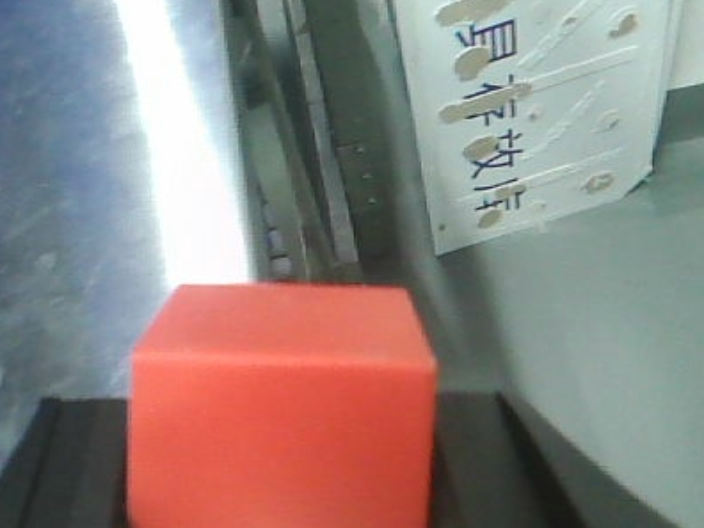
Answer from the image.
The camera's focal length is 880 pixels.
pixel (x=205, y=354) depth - 93 millimetres.
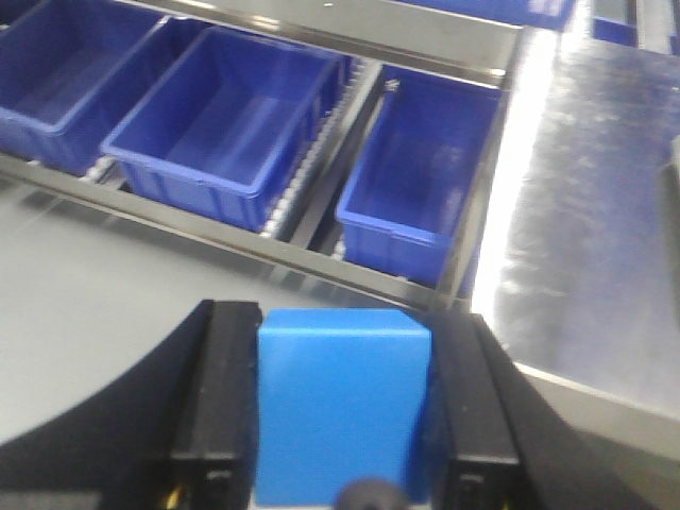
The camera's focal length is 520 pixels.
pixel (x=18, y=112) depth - 1319 millimetres.
